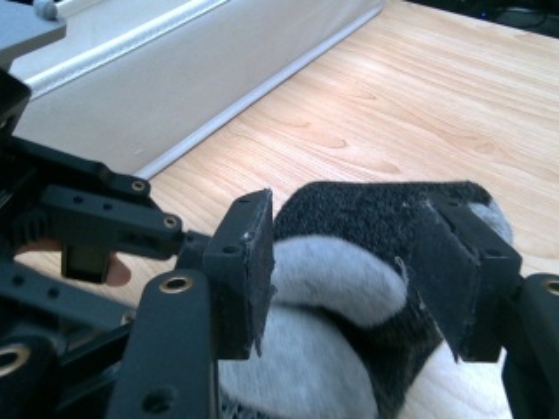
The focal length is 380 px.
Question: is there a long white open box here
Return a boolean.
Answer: True

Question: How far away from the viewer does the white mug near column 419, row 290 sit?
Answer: I can't tell, because I don't see any white mug.

